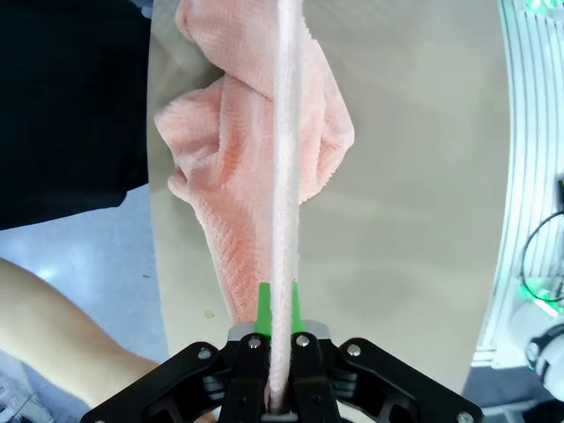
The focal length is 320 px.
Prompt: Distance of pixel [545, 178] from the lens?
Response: about 0.512 m

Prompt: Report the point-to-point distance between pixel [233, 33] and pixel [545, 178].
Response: about 0.662 m

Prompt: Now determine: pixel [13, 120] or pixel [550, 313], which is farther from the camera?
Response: pixel [550, 313]

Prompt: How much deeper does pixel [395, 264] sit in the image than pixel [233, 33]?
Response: about 0.098 m

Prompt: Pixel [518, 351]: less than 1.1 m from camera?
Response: yes

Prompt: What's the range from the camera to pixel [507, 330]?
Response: about 0.582 m

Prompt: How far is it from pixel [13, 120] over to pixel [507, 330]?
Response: about 0.992 m

